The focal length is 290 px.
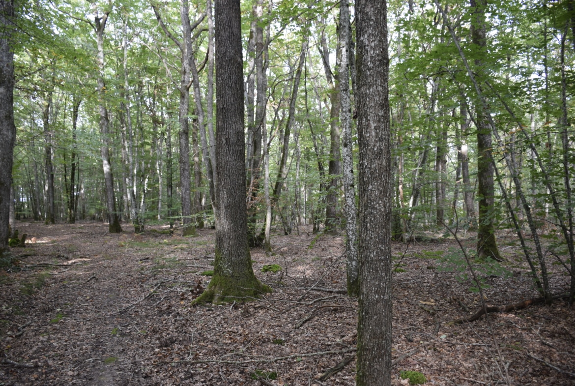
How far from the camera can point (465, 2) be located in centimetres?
806

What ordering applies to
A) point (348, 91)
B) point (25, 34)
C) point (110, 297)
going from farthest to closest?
point (25, 34)
point (110, 297)
point (348, 91)

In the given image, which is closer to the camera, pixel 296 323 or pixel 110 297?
pixel 296 323

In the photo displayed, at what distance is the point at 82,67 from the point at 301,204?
18775mm

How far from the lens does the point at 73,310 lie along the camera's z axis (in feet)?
19.8

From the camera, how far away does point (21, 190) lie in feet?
136

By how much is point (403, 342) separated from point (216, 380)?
8.62 ft

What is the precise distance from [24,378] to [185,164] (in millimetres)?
13626

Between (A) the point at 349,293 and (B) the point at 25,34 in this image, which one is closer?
(A) the point at 349,293

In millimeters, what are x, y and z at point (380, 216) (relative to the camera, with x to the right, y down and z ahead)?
(884, 219, 2742)

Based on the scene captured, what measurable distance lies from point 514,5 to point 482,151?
3580 mm

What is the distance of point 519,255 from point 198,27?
21553 millimetres

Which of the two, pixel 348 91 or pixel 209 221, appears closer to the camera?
pixel 348 91

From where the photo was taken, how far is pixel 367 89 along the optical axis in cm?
277

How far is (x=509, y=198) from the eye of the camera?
4223 mm

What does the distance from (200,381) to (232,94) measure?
5.16 meters

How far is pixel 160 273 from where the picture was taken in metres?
8.23

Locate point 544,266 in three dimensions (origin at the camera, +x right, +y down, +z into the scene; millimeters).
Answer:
(3791, 1081, 4266)

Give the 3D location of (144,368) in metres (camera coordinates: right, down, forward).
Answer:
(-2.00, 2.45, 4.04)

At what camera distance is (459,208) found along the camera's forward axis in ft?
27.1

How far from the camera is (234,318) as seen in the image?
5285 millimetres

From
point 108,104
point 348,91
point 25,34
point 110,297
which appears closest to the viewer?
point 348,91

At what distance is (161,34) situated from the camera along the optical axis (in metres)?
19.0
